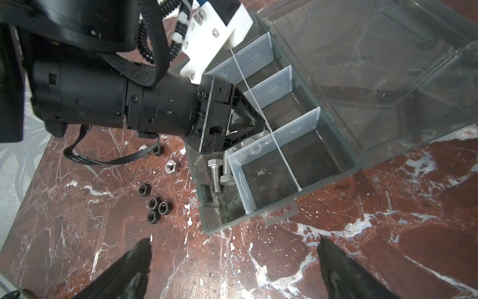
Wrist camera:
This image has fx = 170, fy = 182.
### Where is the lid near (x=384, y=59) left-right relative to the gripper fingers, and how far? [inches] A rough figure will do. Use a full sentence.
The arm's lateral step to align the jaws with the lid near (x=384, y=59) is 9 in right.

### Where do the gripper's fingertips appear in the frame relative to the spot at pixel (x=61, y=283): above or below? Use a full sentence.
In the frame, the gripper's fingertips are above the spot at pixel (x=61, y=283).

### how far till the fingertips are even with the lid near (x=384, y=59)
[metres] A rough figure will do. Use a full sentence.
Moving straight along its axis, the tool tip reaches the level of the lid near (x=384, y=59) after 0.21 m.

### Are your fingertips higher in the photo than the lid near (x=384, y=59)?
No.

